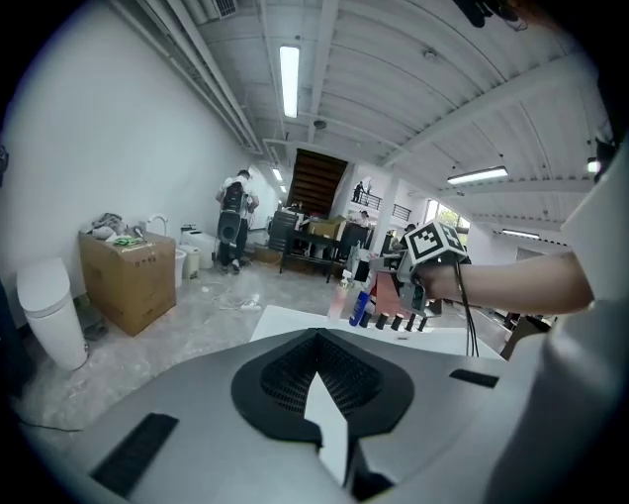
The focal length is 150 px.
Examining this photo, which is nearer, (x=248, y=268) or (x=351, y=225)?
(x=248, y=268)

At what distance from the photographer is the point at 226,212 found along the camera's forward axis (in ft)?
6.385

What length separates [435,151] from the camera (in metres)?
1.971

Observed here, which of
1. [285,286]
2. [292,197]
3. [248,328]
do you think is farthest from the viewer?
[292,197]

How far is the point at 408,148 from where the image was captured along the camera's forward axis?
206.1cm

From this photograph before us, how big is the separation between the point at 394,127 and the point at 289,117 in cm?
193.1

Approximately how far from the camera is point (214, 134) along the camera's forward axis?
6.508 feet

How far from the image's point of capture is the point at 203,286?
1.603 metres

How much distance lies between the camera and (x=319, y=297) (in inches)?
88.63

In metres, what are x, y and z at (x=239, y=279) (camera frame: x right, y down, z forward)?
(-1.123, 0.416, 2.095)

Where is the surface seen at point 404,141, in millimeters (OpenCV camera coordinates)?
(1658, -2038, 2137)

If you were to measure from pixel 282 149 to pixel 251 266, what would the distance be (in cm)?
303.5

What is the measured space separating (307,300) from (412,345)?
1.553 metres

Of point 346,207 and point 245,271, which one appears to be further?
point 346,207

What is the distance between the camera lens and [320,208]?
15.803ft

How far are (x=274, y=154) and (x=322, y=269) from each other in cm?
329.2

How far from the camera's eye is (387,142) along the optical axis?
6.656 ft
